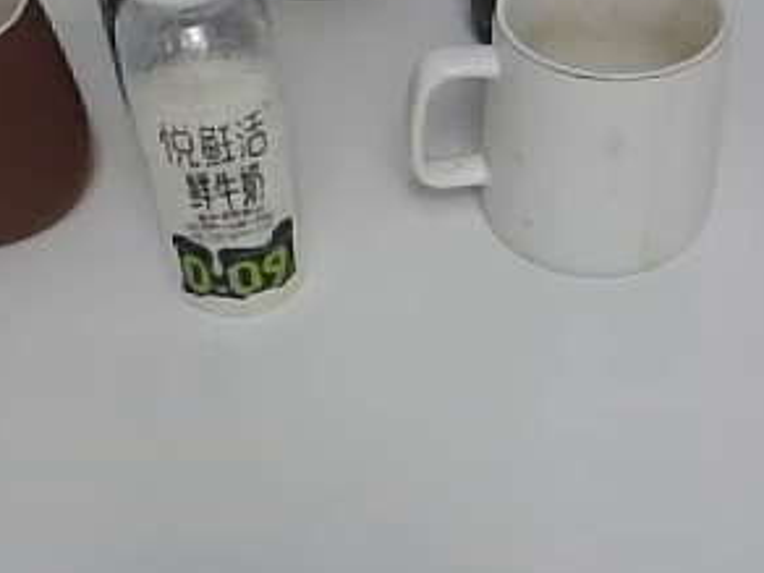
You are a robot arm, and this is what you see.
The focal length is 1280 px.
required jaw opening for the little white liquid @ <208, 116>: 0.044 m.
